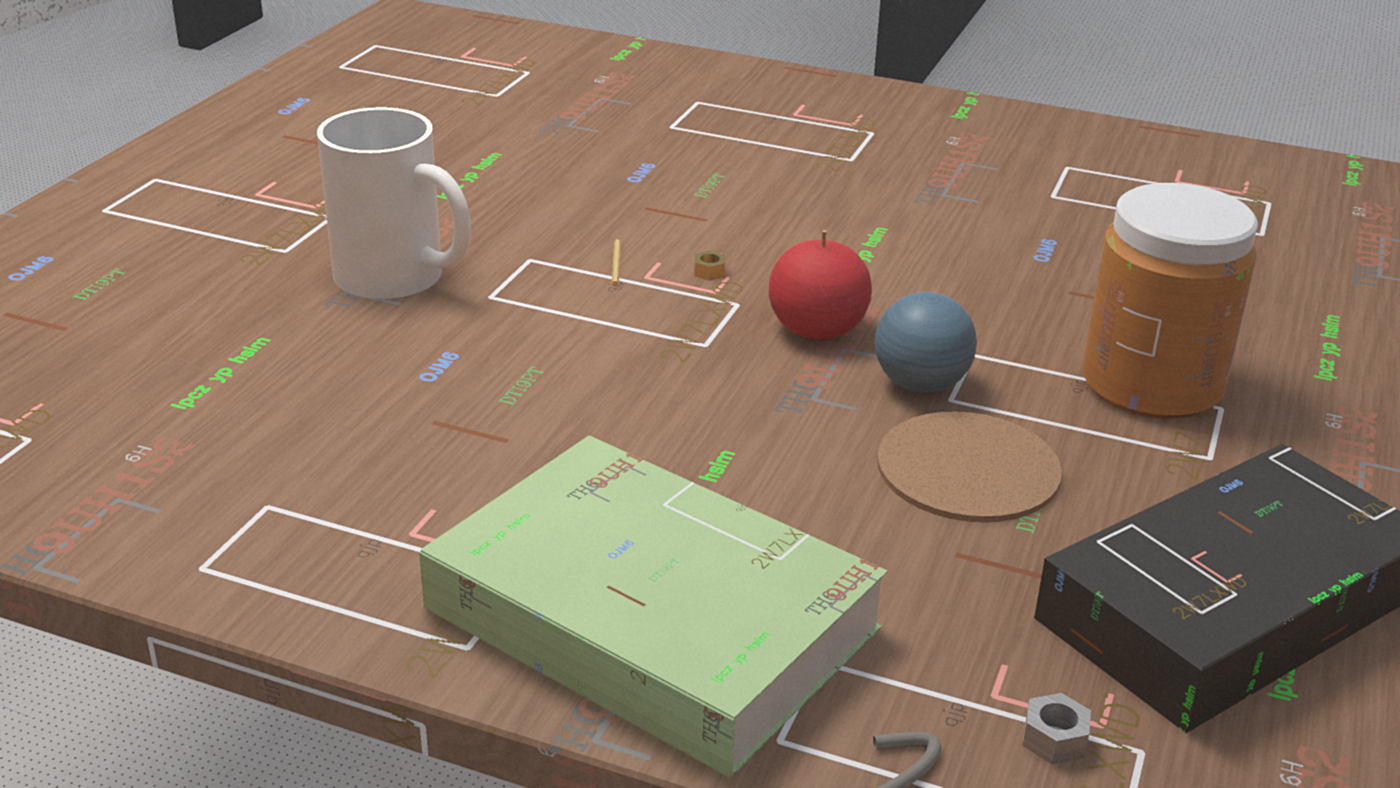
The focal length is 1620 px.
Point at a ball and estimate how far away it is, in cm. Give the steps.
Position in the image: (925, 342)
Edge pixels: (875, 342), (976, 342)
Span in the image = 976 − 875 = 101 px
Physical span ≈ 5.5 cm
Depth = focal length × physical span ÷ span in the image = 1620 × 5.5 ÷ 101 = 88.2 cm
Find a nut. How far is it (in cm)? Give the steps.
Position in the image: (1061, 718)
Edge pixels: (1025, 724), (1088, 732)
Span in the image = √((1088 − 1025)² + (732 − 724)²) = 64 px
Physical span ≈ 2.6 cm
Depth = focal length × physical span ÷ span in the image = 1620 × 2.6 ÷ 64 = 65.8 cm
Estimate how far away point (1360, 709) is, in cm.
70.7
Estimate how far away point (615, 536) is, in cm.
74.4
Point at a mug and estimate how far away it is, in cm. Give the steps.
Position in the image: (386, 203)
Edge pixels: (386, 108), (406, 295)
Span in the image = √((406 − 386)² + (295 − 108)²) = 188 px
Physical span ≈ 11.6 cm
Depth = focal length × physical span ÷ span in the image = 1620 × 11.6 ÷ 188 = 100.0 cm
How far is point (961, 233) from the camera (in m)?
1.088
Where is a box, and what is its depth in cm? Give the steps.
Position in the image: (1226, 584)
Edge pixels: (1175, 495), (1282, 675)
Span in the image = √((1282 − 1175)² + (675 − 495)²) = 209 px
Physical span ≈ 9.9 cm
Depth = focal length × physical span ÷ span in the image = 1620 × 9.9 ÷ 209 = 76.7 cm
